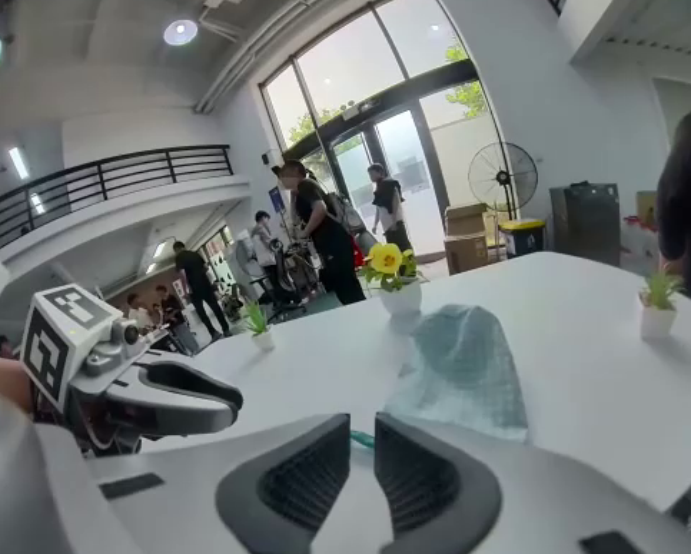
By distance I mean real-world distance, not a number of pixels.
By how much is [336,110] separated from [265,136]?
4.641 feet

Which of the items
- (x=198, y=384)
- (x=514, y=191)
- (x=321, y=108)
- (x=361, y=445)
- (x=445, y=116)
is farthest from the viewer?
(x=321, y=108)

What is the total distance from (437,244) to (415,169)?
3.856 ft

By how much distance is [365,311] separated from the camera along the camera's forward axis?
1.723 ft

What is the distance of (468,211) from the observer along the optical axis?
7.877 feet

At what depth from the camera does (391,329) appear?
1.304 ft

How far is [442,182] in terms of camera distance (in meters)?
2.83

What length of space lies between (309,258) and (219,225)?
123.58 inches

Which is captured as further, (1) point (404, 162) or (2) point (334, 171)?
(2) point (334, 171)

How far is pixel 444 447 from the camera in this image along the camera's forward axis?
55 millimetres

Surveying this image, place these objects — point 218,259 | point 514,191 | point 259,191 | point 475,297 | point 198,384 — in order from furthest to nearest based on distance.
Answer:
point 218,259
point 259,191
point 514,191
point 475,297
point 198,384

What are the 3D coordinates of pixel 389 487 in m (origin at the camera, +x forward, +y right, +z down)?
(0.071, 0.019, 0.097)

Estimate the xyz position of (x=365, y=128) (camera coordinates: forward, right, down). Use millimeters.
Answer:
(3086, 278, -2342)

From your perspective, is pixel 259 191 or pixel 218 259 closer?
pixel 259 191

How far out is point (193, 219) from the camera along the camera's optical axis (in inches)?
176.10

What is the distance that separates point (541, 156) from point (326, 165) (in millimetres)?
3181

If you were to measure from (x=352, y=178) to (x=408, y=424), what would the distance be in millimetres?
3857

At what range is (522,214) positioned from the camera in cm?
214.0

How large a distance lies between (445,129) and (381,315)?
129.42 inches

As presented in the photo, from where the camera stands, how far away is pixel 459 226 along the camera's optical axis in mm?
2484

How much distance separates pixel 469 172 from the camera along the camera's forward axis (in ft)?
7.57

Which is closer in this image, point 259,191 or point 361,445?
point 361,445

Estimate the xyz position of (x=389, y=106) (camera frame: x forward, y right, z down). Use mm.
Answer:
(2741, 597, -2511)
